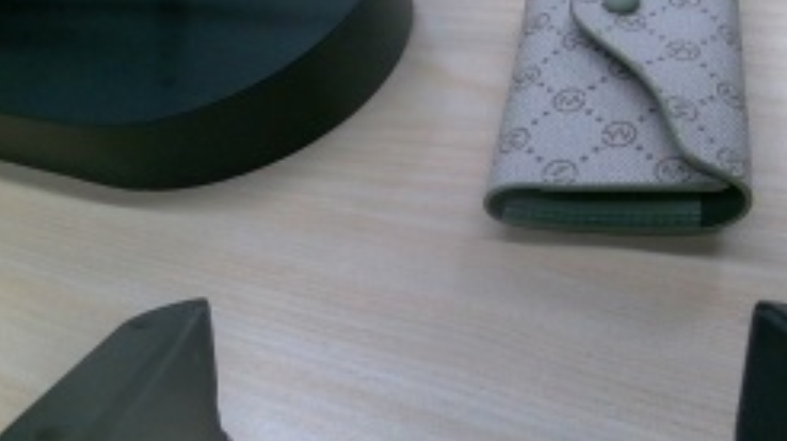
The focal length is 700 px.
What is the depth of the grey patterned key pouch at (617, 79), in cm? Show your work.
Physical size ≈ 5.9 cm
Edges: (513, 79), (740, 79)
Size in the image = 740 - 513 = 227 px
Distance = focal length × physical size / size in the image = 700 × 5.9 / 227 = 18.2 cm
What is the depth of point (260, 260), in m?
0.204
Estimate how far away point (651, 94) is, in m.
0.181
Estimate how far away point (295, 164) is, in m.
0.224
